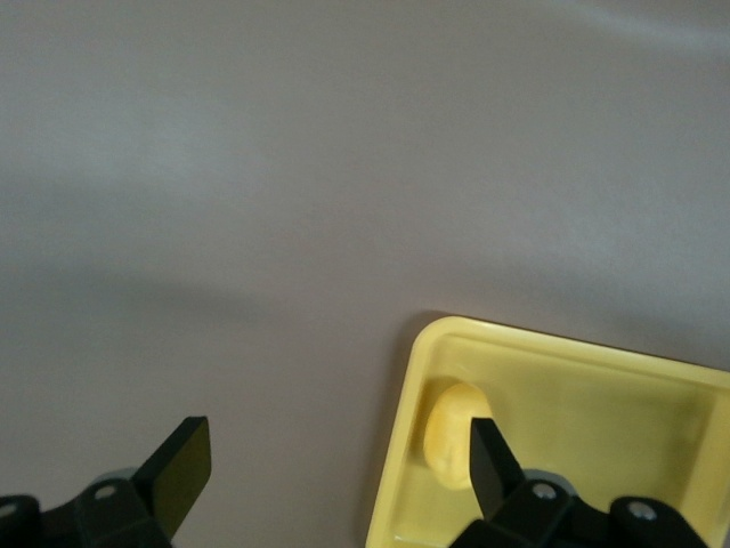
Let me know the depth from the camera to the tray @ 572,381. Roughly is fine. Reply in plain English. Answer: The tray @ 572,381 lies at roughly 40 cm from the camera.
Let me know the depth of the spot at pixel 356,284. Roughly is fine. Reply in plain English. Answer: The spot at pixel 356,284 lies at roughly 39 cm from the camera.
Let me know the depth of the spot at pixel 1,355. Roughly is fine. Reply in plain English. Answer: The spot at pixel 1,355 lies at roughly 40 cm from the camera.
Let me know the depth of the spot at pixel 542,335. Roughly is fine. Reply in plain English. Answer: The spot at pixel 542,335 lies at roughly 38 cm from the camera.
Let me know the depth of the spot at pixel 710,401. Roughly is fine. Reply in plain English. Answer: The spot at pixel 710,401 lies at roughly 40 cm from the camera.
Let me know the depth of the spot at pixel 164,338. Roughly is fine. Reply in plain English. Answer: The spot at pixel 164,338 lies at roughly 40 cm from the camera.
